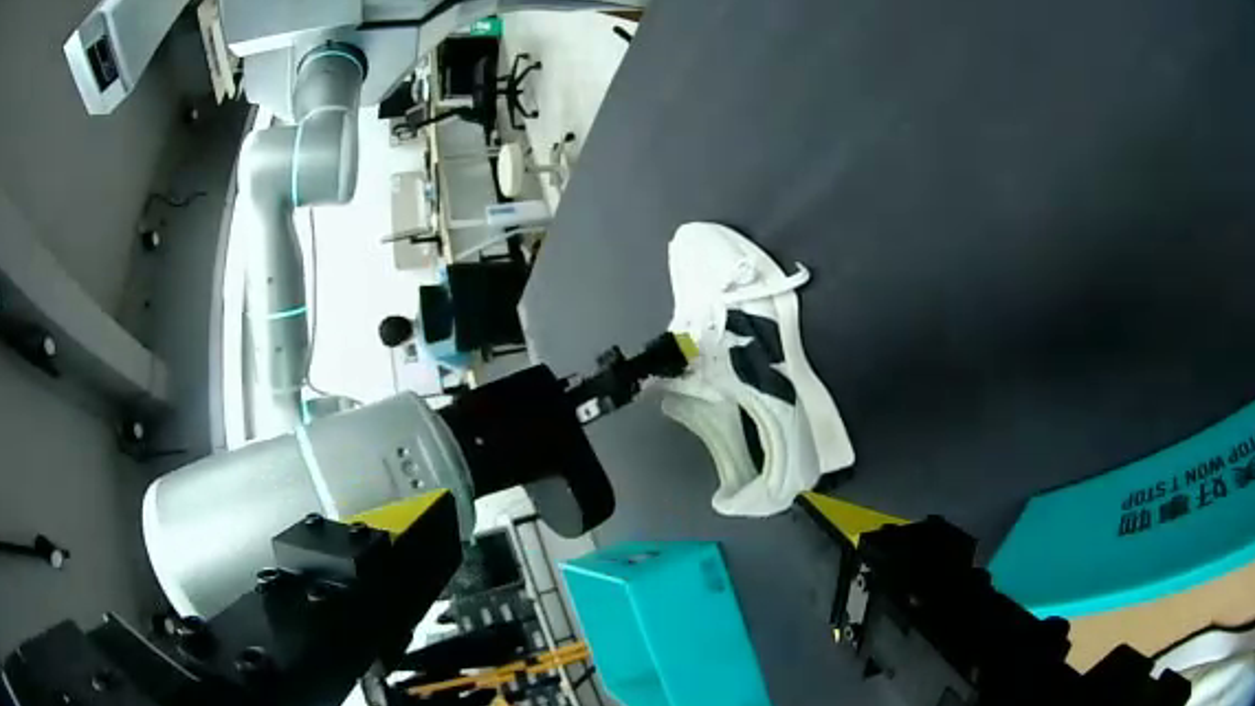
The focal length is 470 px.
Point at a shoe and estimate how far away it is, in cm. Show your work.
Pixel: (739, 306)
Endpoints: (663, 386), (802, 351)
Span in pixels = √((802 − 663)² + (386 − 351)²) = 143 px
Real span ≈ 12.6 cm
Distance = focal length × real span ÷ span in pixels = 470 × 12.6 ÷ 143 = 41.4 cm
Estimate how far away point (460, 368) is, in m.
2.829
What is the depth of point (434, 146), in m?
3.467
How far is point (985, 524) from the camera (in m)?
0.239
